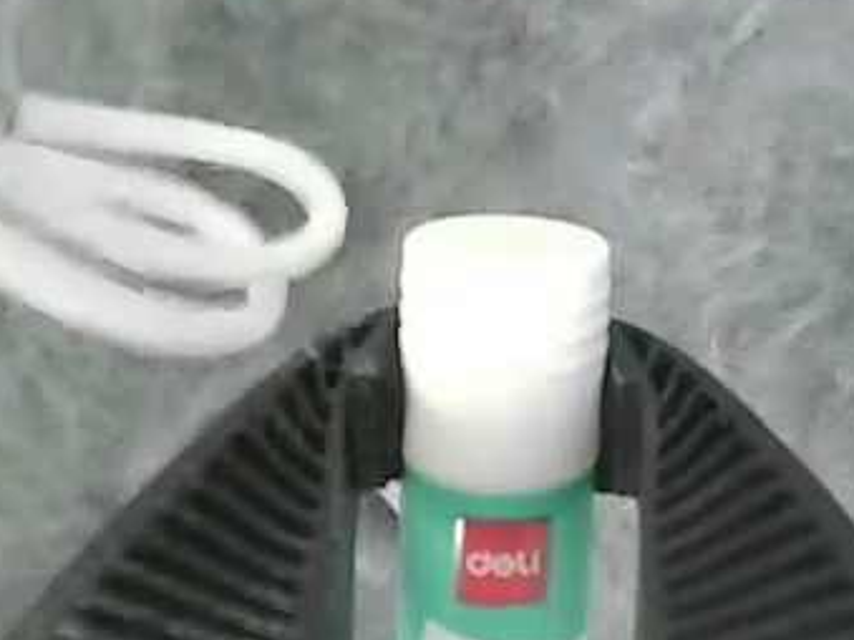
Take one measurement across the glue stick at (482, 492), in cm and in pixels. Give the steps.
True size ≈ 2.0 cm
Edge pixels: (402, 492), (591, 493)
Size in the image = √((591 - 402)² + (493 - 492)²) = 189 px
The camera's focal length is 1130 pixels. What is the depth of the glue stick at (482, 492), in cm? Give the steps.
Depth = focal length · true size / size in the image = 1130 · 2.0 / 189 = 12.0 cm
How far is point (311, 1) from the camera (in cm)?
23.7
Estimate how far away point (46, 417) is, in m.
0.24
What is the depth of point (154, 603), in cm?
8.6
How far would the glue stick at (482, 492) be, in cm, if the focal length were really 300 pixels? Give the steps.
Depth = focal length · true size / size in the image = 300 · 2.0 / 189 = 3.2 cm
